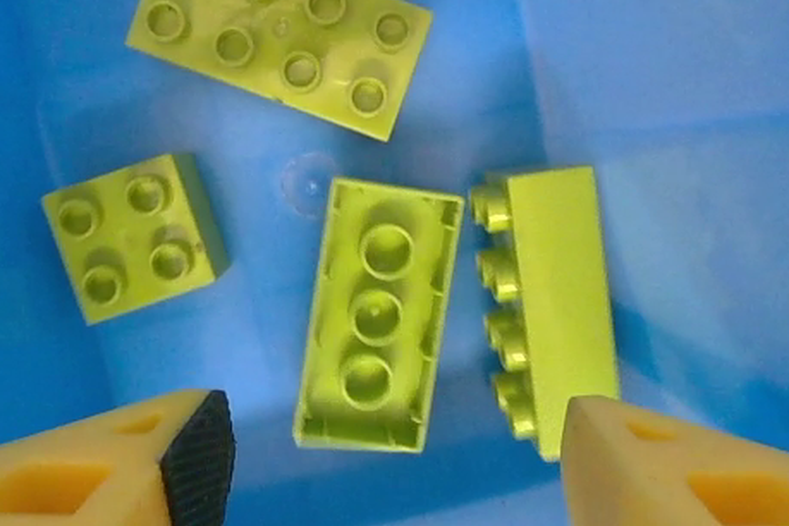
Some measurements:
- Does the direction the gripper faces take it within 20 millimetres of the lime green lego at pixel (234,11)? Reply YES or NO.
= NO
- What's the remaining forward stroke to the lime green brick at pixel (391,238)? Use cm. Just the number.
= 7.2
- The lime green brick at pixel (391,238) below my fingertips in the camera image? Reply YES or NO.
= NO
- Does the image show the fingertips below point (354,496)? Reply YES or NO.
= NO
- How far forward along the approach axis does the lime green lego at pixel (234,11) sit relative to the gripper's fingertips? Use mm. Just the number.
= 86
